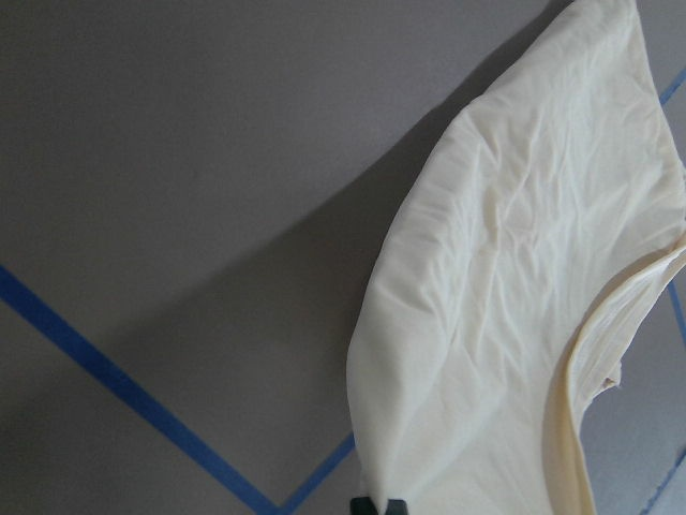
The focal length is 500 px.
please estimate depth for the point at (340, 60)
(Unit: centimetres) No need to be exact. Approximately 27 cm.
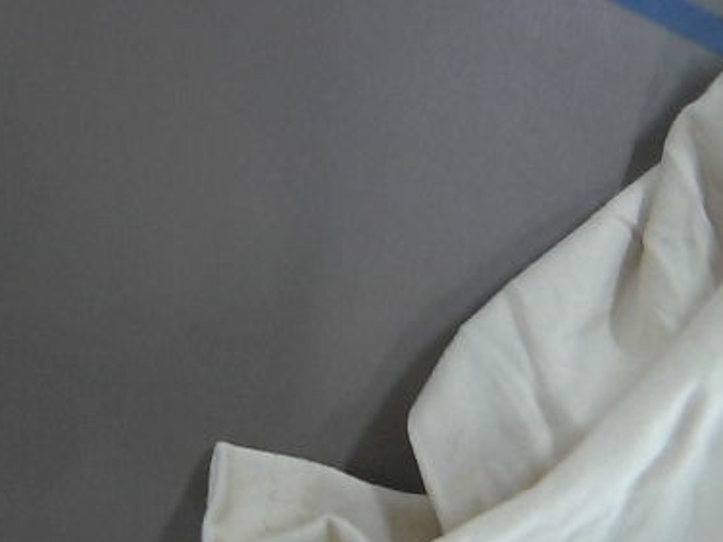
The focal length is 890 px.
please estimate depth for the point at (541, 248)
(Unit: centimetres) No need to be exact. Approximately 22 cm.
